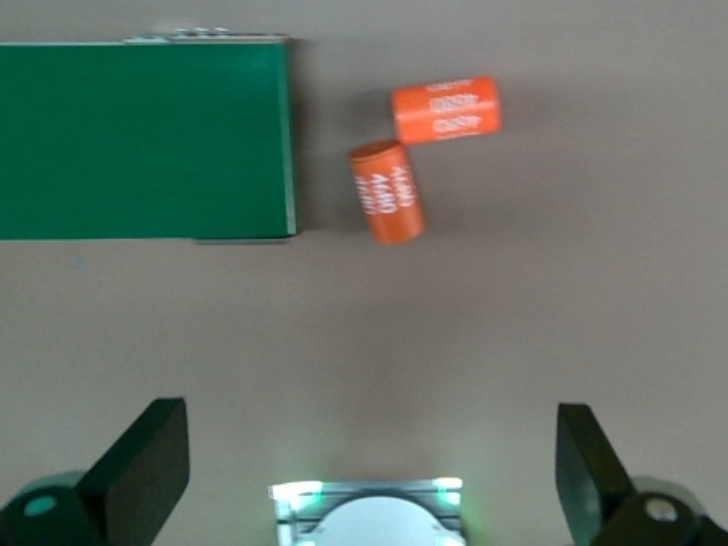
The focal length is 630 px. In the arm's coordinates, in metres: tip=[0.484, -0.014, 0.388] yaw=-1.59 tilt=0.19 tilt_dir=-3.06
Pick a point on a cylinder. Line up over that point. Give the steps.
Cylinder: pixel (385, 182)
Spot straight below the gripper: (393, 121)
Error right in the picture ~ -0.006 m
Error up in the picture ~ -0.043 m
Picture right, in the arm's axes = (cos(yaw), sin(yaw)) = (cos(-1.59), sin(-1.59)) = (-0.019, -1.000)
Picture up, in the arm's axes = (-sin(yaw), cos(yaw)) = (1.000, -0.019)
Move = error right * picture right + error up * picture up = -0.006 * (-0.019, -1.000) + (-0.043) * (1.000, -0.019) = (-0.043, 0.007) m
Goal = tip + move = (0.484, -0.014) + (-0.043, 0.007) = (0.441, -0.007) m
Length of the move = sqrt((-0.043)**2 + 0.007**2) = 0.044 m
Lined up already (within 0.02 m)? 0.044 >= 0.02, so no
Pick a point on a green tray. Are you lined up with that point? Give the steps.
Green tray: pixel (43, 138)
Spot straight below the gripper: (393, 121)
Error right in the picture ~ -0.257 m
Error up in the picture ~ 0.006 m, after correcting for the viewing angle (in raw pixels, the point is below the landing spot)
Picture right, in the arm's axes = (cos(yaw), sin(yaw)) = (cos(-1.59), sin(-1.59)) = (-0.019, -1.000)
Picture up, in the arm's axes = (-sin(yaw), cos(yaw)) = (1.000, -0.019)
Move = error right * picture right + error up * picture up = -0.257 * (-0.019, -1.000) + 0.006 * (1.000, -0.019) = (0.011, 0.257) m
Goal = tip + move = (0.484, -0.014) + (0.011, 0.257) = (0.495, 0.243) m
Length of the move = sqrt(0.011**2 + 0.257**2) = 0.257 m
Lined up (within 0.02 m)? 0.257 >= 0.02, so no
